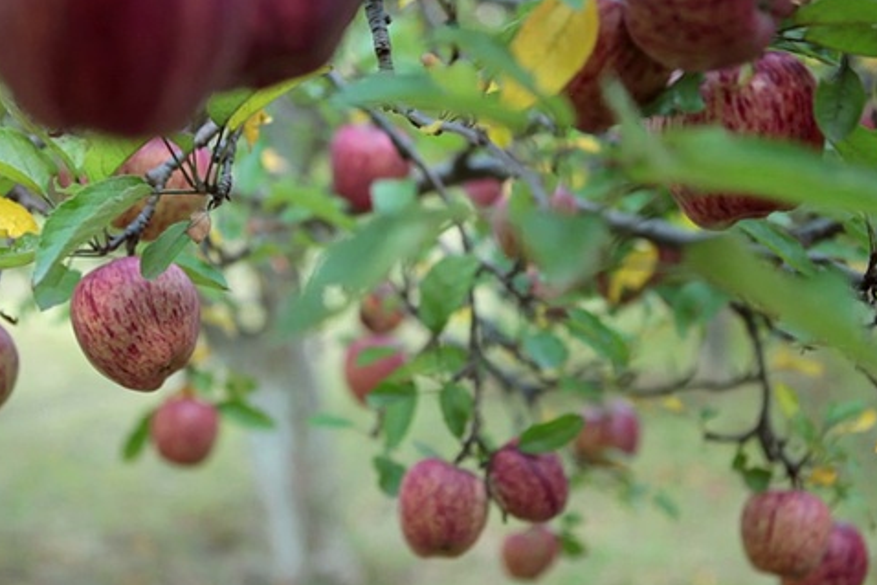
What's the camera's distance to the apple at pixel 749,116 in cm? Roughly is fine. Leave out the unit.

64

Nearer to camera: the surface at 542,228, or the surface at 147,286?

surface at 542,228

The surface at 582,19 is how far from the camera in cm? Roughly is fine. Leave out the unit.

59

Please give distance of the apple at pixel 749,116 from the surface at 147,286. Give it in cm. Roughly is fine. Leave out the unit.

29

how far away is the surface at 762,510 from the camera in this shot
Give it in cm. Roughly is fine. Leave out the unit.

98

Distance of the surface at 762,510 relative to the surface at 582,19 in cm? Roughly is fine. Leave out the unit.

49

